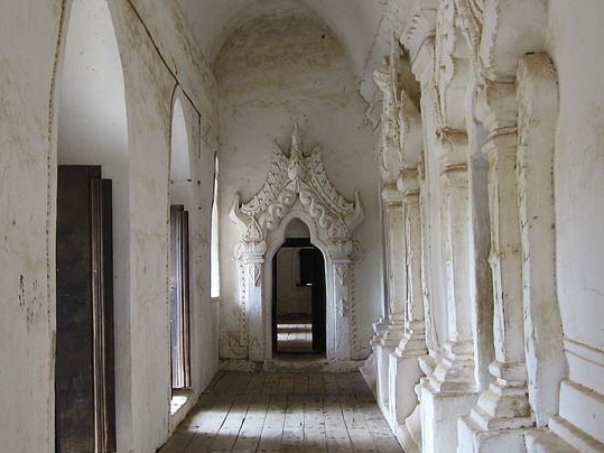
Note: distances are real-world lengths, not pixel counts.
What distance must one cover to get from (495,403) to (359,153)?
21.2 ft

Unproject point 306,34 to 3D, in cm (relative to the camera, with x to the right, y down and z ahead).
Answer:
(6, -273, 921)

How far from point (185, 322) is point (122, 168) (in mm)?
3027

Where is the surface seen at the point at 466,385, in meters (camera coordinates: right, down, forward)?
(1.01, 0.98, 4.03)

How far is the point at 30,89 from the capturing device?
8.42 feet

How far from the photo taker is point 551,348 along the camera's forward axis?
8.74ft

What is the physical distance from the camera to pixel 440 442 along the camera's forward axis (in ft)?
12.6

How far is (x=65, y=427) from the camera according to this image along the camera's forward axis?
3.92 metres

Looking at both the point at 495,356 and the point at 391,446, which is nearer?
the point at 495,356

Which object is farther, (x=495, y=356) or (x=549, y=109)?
(x=495, y=356)

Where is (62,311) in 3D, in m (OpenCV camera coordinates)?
(-1.51, 0.53, 3.95)

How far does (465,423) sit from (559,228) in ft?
3.23

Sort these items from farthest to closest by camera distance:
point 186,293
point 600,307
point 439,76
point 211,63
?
point 211,63
point 186,293
point 439,76
point 600,307

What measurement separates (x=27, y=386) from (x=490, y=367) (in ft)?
6.73

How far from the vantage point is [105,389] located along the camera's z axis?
398 centimetres

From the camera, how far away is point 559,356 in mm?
2655

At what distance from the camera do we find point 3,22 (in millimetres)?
2313

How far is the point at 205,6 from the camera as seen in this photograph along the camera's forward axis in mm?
6989

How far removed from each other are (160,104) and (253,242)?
3.86 metres

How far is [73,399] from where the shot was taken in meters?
3.93

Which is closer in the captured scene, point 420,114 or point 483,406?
point 483,406

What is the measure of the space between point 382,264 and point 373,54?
2.79 m

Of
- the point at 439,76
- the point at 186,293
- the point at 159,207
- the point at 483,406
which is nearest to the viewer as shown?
the point at 483,406
